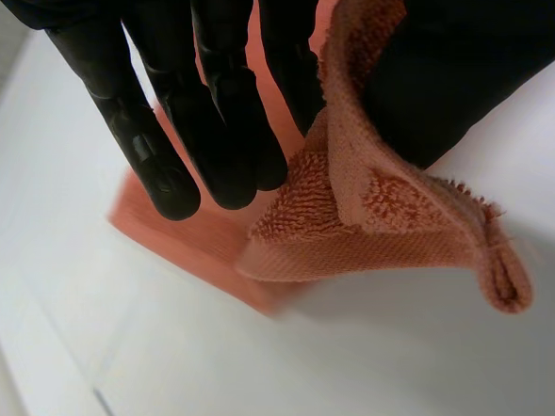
1. Quick one: depth of the spot at [226, 388]?
8.0 inches
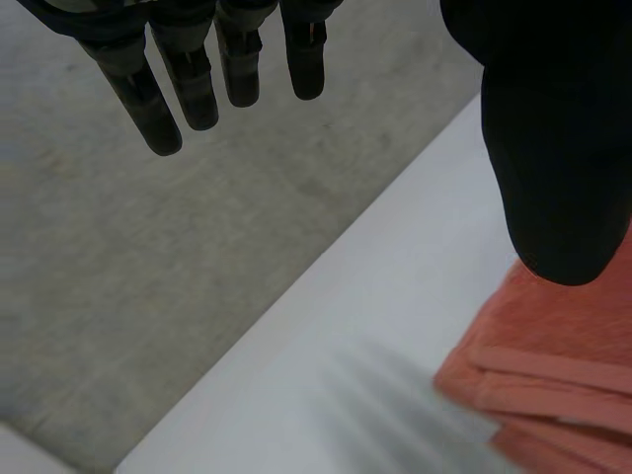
2. Quick one: depth of the spot at [338, 163]?
29.0 inches
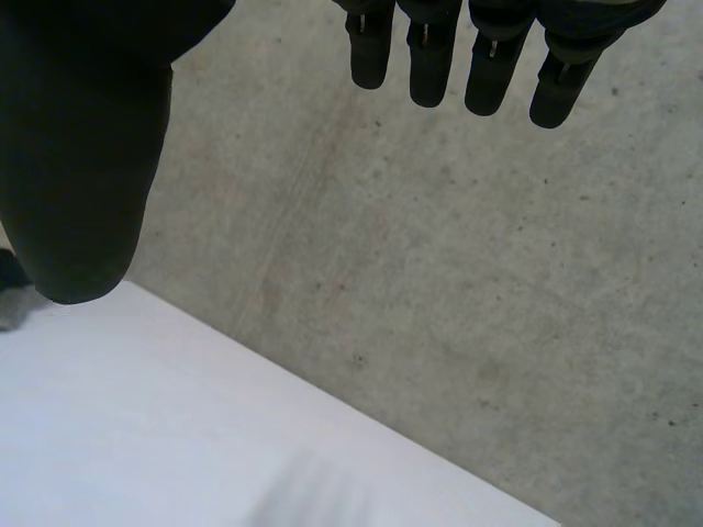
3. Quick one: depth of the spot at [317, 401]?
26.2 inches
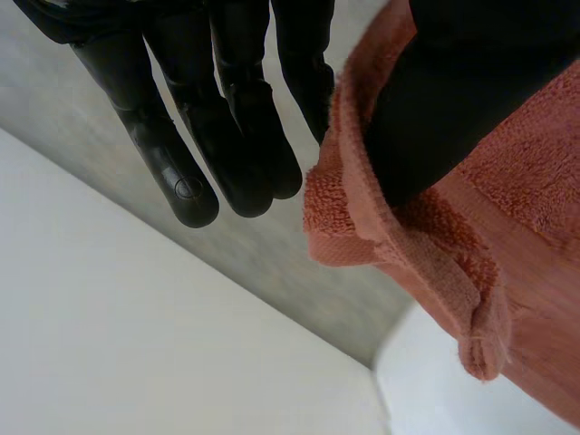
4. Quick one: depth of the spot at [335, 324]?
27.8 inches
